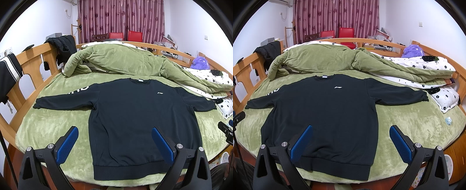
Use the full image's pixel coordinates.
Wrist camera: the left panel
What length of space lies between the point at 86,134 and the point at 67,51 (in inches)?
29.16

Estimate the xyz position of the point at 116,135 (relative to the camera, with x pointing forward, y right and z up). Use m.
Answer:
(0.318, 0.007, -0.124)

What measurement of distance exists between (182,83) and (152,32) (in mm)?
2053

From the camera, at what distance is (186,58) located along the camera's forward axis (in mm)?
1092

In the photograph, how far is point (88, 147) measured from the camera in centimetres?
28.5

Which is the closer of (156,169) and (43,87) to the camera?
(156,169)

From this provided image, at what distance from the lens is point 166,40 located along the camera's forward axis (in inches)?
59.99

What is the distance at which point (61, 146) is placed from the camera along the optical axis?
0.068 meters

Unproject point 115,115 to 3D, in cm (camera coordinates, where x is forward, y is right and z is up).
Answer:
(39.1, 0.0, -6.1)

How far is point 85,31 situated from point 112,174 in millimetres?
2727

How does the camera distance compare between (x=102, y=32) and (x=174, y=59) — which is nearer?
(x=174, y=59)

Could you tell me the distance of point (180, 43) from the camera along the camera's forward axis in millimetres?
1345

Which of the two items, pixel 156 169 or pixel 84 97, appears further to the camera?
pixel 84 97

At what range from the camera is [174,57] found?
1.661m

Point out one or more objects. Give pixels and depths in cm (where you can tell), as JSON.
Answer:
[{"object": "black long-sleeved sweatshirt", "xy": [135, 117], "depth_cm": 38.6}, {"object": "rumpled green quilt", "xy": [124, 61], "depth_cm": 71.8}, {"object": "wooden bed rail", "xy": [29, 61]}]

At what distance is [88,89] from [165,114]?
0.459 meters

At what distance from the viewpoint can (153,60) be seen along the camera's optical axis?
721 mm

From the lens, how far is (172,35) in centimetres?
156.6
